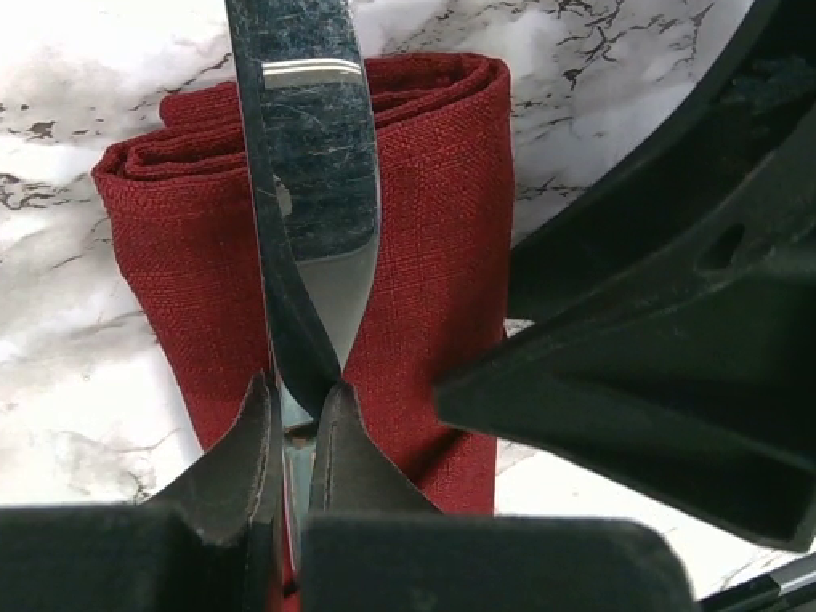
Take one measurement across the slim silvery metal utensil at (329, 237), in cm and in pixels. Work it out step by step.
Physical size ≈ 2.2 cm
Opposite edges: (258, 246), (377, 231)
Size in pixels = sqrt((377 - 258)^2 + (246 - 231)^2) = 120 px
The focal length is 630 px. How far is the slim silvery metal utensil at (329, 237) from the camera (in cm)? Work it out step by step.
Distance from the camera = focal length * physical size / size in pixels = 630 * 2.2 / 120 = 11.6 cm
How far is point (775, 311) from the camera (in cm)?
10.8
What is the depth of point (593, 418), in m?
0.139
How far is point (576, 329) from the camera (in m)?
0.127
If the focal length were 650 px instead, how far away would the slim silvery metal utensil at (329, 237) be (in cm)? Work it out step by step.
Distance from the camera = focal length * physical size / size in pixels = 650 * 2.2 / 120 = 11.9 cm
